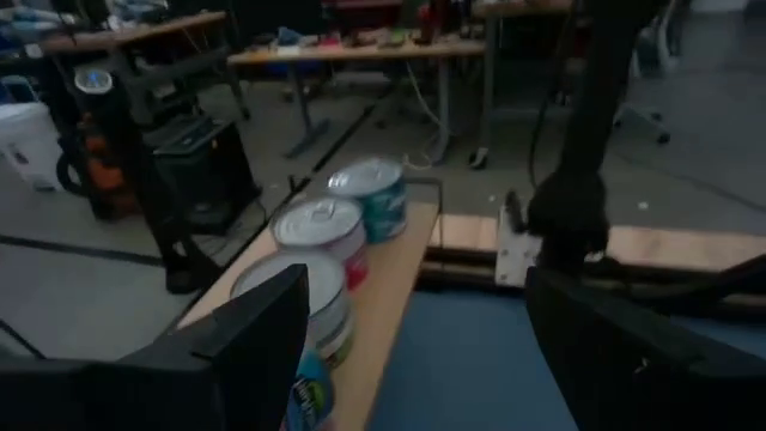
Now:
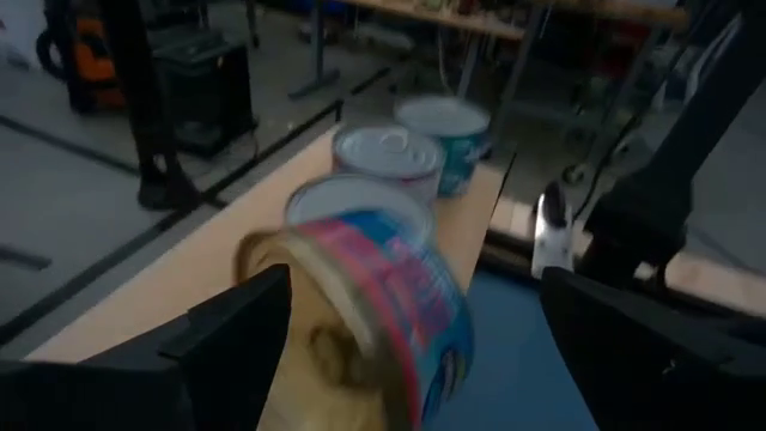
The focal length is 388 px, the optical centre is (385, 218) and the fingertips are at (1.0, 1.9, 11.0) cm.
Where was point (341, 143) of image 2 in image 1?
[278, 226]
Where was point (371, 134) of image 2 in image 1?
[303, 211]
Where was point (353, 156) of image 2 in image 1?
[288, 234]
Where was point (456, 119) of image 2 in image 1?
[376, 176]
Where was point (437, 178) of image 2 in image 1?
[359, 234]
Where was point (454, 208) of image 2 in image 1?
[393, 249]
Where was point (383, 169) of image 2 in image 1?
[312, 239]
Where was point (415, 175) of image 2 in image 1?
[335, 238]
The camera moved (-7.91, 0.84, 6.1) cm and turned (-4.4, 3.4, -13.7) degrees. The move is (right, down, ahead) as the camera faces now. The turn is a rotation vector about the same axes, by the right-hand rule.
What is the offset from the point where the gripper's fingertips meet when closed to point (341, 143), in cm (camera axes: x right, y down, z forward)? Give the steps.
Match in image 1: (278, 226)
Lens distortion: small
With the camera's turn undone = (278, 226) rotated by (4.4, -3.4, 13.7) degrees = (257, 167)
Parallax in x = 257 - 341 = -84 px
Pixels from centre = 257 - 385 = -128 px
Depth = (focal length * move right - pixels from centre * move ahead) / parallax = (388 * (-7.91) - (-128) * 6.1) / (-84) = (-3069.08 - (-780.8)) / (-84) = -2288.28 / (-84) = 27.2 cm
Right of the camera = (x - centre x) * depth / focal length = (341 - 385) * 27.2 / 388 = -3.1 cm
Down from the camera = (y - centre y) * depth / focal length = (143 - 218) * 27.2 / 388 = -5.3 cm
From the fingertips = (right, down, depth) - fingertips = (-3.1, -5.3, 27.2) - (1.0, 1.9, 11.0) = (-4.1, -7.2, 16.2) cm
Between the fingers? no
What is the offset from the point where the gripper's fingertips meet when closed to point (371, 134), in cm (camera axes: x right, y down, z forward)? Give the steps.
Match in image 1: (303, 211)
Lens distortion: small
With the camera's turn undone = (303, 211) rotated by (4.4, -3.4, 13.7) degrees = (286, 159)
Parallax in x = 286 - 371 = -85 px
Pixels from centre = 286 - 385 = -99 px
Depth = (focal length * move right - pixels from centre * move ahead) / parallax = (388 * (-7.91) - (-99) * 6.1) / (-85) = (-3069.08 - (-603.9)) / (-85) = -2465.18 / (-85) = 29.0 cm
Right of the camera = (x - centre x) * depth / focal length = (371 - 385) * 29.0 / 388 = -1.0 cm
Down from the camera = (y - centre y) * depth / focal length = (134 - 218) * 29.0 / 388 = -6.3 cm
From the fingertips = (right, down, depth) - fingertips = (-1.0, -6.3, 29.0) - (1.0, 1.9, 11.0) = (-2.0, -8.2, 18.0) cm
Between the fingers? no
